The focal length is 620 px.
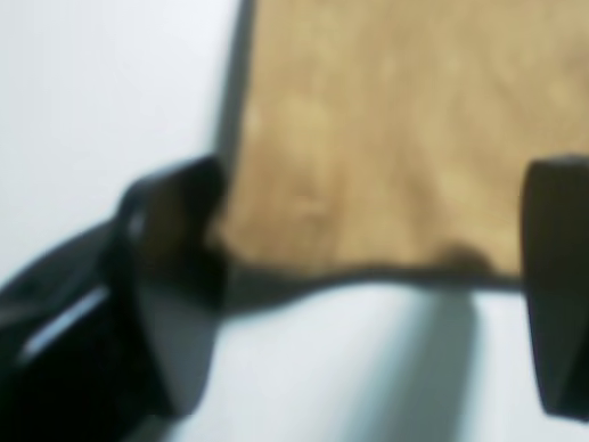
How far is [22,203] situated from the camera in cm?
12.2

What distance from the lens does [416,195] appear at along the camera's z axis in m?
0.130

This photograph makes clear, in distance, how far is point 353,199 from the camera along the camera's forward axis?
0.129 m

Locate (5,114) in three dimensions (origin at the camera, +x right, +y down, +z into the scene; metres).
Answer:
(-0.052, -0.019, 0.122)

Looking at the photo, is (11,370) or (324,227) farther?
(324,227)

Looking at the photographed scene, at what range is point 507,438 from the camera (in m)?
0.132

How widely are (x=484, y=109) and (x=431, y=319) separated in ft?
0.157

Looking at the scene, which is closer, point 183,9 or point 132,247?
point 132,247

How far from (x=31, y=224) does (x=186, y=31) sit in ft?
0.154

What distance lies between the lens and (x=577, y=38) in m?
0.138

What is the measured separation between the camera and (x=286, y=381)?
126mm

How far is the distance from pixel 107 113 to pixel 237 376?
0.056 m

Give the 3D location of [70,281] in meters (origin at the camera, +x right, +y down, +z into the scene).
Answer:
(-0.027, 0.008, 0.081)

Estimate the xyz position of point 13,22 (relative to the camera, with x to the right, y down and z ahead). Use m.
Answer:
(-0.050, -0.036, 0.124)

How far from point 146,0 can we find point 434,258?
0.252 ft

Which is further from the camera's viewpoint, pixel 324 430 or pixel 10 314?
pixel 324 430

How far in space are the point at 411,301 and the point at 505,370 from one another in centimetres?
2.8

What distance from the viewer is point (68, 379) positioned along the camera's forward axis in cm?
7.8

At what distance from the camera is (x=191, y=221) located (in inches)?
3.80

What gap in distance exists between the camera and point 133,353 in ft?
0.282

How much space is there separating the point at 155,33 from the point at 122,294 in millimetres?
64
